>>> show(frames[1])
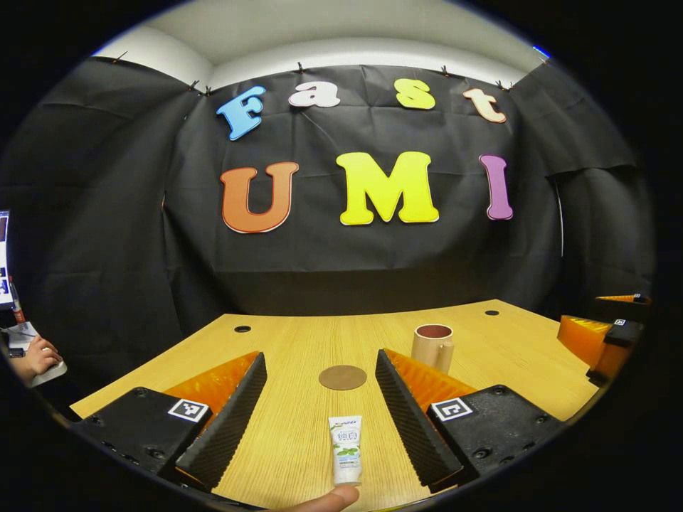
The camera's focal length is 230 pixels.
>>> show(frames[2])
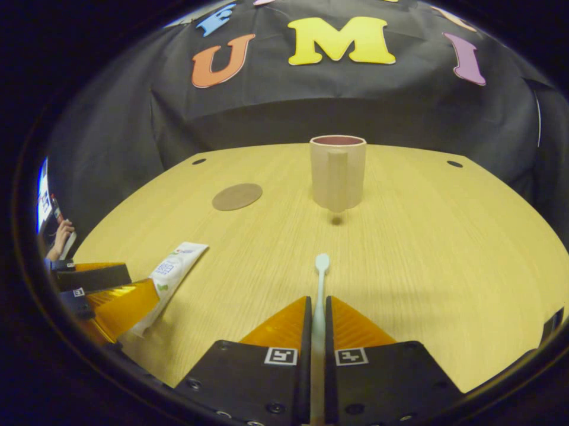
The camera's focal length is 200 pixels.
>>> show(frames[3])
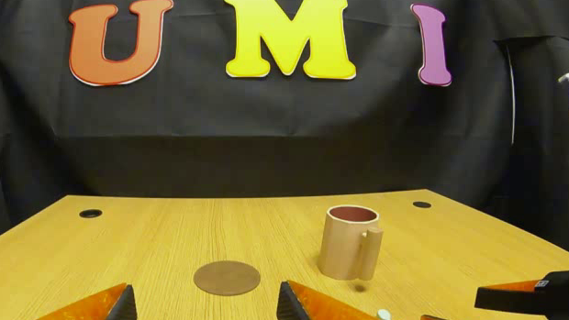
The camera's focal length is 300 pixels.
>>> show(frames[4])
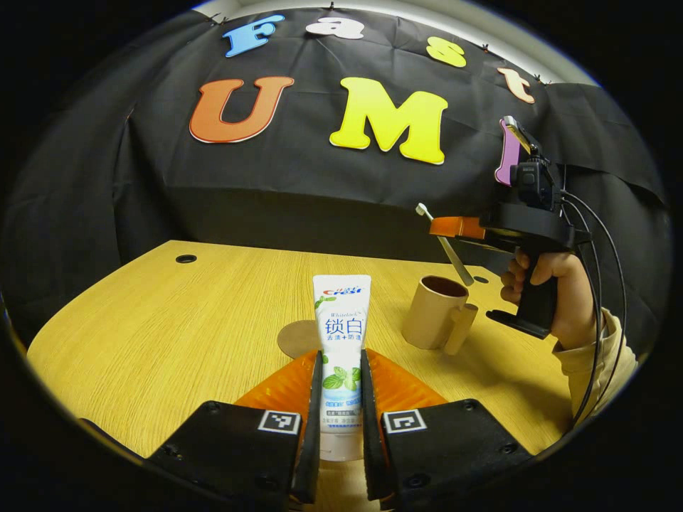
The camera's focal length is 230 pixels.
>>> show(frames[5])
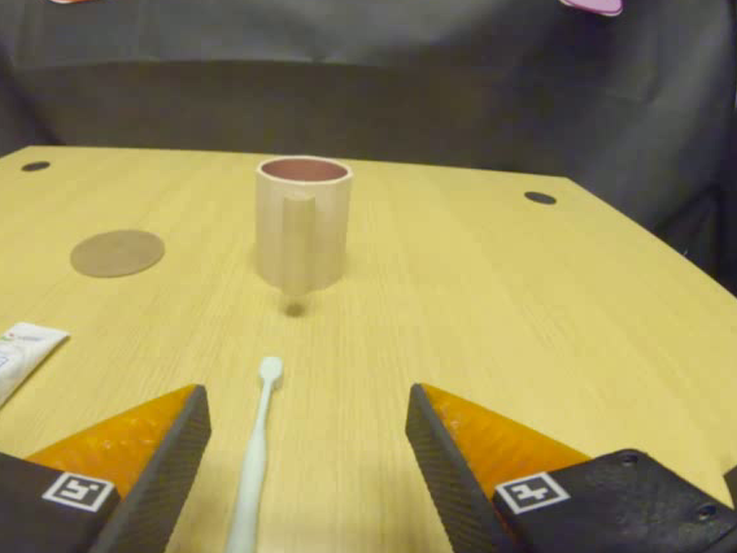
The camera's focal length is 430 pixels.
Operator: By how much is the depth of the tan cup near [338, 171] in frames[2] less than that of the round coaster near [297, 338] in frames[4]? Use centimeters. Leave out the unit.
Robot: 7.3
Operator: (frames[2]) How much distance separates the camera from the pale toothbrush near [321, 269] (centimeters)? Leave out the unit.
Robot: 17.4
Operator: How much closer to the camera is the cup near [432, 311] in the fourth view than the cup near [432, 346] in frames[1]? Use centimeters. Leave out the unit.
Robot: 7.5
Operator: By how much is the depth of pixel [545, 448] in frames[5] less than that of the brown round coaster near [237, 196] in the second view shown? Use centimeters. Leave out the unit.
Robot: 23.1
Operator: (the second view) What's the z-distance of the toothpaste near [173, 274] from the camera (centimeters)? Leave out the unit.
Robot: 18.4
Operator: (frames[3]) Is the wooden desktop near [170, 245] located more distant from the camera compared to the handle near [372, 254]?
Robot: yes
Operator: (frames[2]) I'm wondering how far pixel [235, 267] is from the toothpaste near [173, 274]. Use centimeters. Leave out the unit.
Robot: 8.0
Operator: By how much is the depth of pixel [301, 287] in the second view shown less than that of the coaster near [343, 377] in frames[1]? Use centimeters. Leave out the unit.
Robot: 19.1
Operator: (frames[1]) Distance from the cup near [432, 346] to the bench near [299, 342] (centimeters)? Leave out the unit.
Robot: 32.3
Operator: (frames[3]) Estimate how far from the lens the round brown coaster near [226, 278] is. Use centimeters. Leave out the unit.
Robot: 34.5
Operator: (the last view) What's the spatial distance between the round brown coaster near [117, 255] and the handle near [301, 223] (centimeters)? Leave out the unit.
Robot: 20.4
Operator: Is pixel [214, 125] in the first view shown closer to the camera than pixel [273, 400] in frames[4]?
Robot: no
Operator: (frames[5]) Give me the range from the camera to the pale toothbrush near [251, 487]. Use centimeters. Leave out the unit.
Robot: 17.4
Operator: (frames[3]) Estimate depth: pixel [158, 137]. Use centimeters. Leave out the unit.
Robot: 63.5
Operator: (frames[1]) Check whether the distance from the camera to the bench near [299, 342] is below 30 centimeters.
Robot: no
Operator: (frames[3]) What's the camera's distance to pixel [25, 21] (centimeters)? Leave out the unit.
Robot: 45.8
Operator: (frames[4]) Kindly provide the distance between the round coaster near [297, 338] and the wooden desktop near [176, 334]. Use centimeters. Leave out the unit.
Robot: 15.9
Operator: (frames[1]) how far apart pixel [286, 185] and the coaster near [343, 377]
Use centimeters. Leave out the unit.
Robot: 66.0
